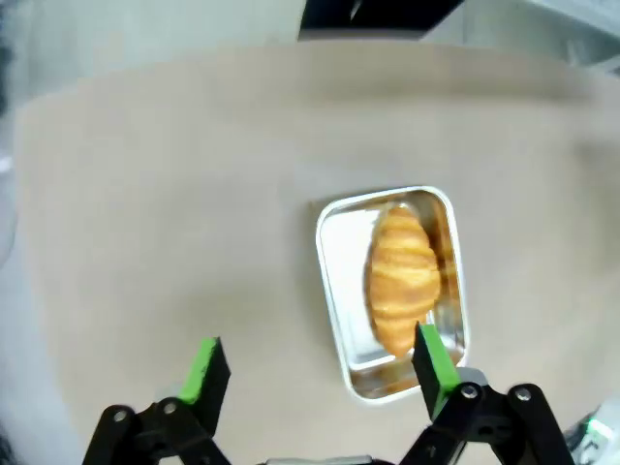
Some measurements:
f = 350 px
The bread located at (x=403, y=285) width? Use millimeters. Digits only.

70

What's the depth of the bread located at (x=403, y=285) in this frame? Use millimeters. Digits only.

311

